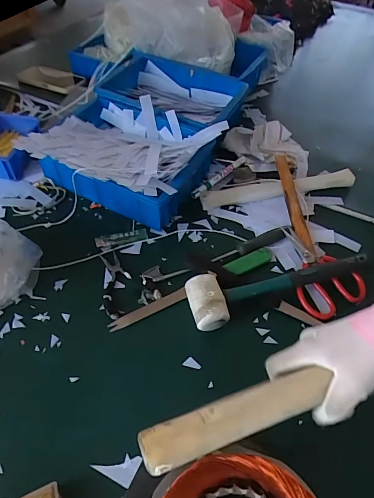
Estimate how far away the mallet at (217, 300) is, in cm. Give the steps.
Endpoints: (191, 312), (365, 255)
Physical size ≈ 27.1 cm
Apparent size = sqrt((365 - 191)^2 + (312 - 255)^2) = 183 px
Focal length ≈ 370 px
Distance from the camera = focal length * physical size / apparent size = 370 * 27.1 / 183 = 54.8 cm
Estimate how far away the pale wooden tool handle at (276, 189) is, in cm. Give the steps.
Endpoints: (200, 201), (354, 176)
Physical size ≈ 29.4 cm
Apparent size = sqrt((354 - 200)^2 + (201 - 176)^2) = 156 px
Distance from the camera = focal length * physical size / apparent size = 370 * 29.4 / 156 = 69.7 cm
